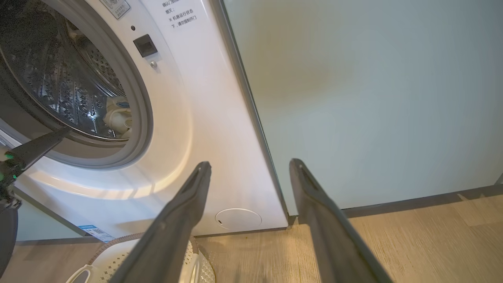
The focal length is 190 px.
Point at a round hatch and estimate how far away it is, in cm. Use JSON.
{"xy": [238, 219], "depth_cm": 46.6}
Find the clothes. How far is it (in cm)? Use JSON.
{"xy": [117, 115], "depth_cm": 49.9}
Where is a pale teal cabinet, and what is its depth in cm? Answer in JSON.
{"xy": [373, 98], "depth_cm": 25.7}
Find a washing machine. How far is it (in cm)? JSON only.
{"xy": [204, 117], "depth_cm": 28.7}
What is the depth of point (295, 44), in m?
0.22
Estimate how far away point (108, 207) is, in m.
0.46
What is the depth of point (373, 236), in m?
0.44
